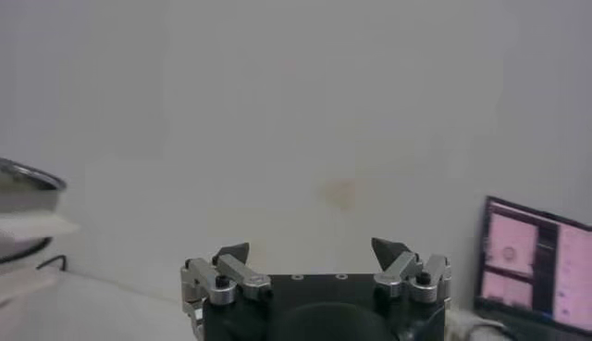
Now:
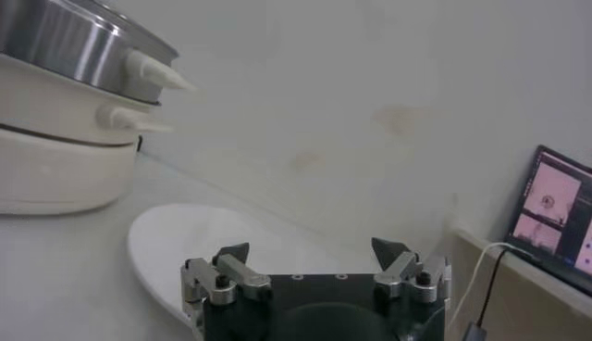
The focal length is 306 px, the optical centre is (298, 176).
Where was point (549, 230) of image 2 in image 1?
[518, 284]
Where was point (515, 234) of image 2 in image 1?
[484, 296]
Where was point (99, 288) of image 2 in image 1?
out of view
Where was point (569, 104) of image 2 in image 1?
[504, 152]
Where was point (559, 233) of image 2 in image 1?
[528, 286]
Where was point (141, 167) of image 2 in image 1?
[60, 294]
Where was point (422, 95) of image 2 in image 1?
[359, 166]
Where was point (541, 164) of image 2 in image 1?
[493, 215]
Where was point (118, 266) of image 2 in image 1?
out of view
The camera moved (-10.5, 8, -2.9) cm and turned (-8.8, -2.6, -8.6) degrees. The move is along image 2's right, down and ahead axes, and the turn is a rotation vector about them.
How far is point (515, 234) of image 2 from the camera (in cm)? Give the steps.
Same point in image 1: (484, 296)
Lens distortion: small
With the camera's turn undone = (484, 296) rotated by (8.8, 2.6, 8.6) degrees = (477, 273)
Disparity in y = 273 - 234 = 39 px
Pixels from centre = 273 - 176 = 97 px
Depth = (focal length · move down - pixels from centre · move ahead) / disparity = (306 · 8 - 97 · (-2.9)) / 39 = (2448 - (-281.3)) / 39 = 2729.3 / 39 = 70.0 cm
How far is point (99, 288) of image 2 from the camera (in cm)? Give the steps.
Same point in image 1: out of view, so can't triangulate
Depth ≈ 26.1 cm
